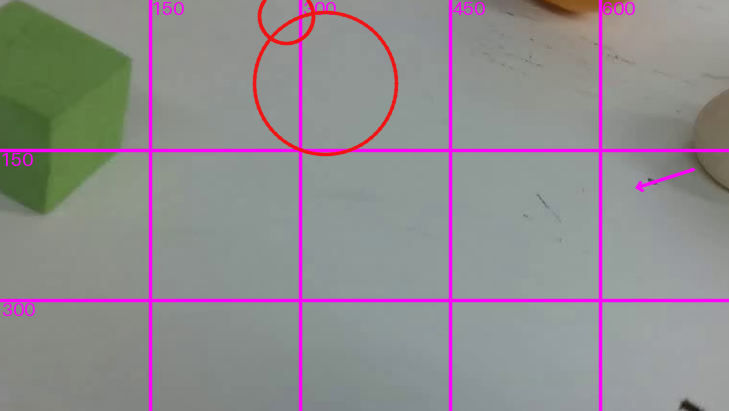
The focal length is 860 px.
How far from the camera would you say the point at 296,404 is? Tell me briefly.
8.7in.
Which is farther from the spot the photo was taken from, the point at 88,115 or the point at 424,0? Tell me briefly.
The point at 424,0 is further.
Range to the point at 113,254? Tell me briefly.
Roughly 9.4in from the viewpoint.
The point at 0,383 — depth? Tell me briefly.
8.1in.
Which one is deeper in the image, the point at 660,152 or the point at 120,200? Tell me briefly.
Farther: the point at 660,152
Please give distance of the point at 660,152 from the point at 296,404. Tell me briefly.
About 8.4in, straight-line.
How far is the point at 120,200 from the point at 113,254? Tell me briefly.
Around 0.8in.
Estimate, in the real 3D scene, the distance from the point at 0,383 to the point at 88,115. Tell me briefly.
2.8in or so.
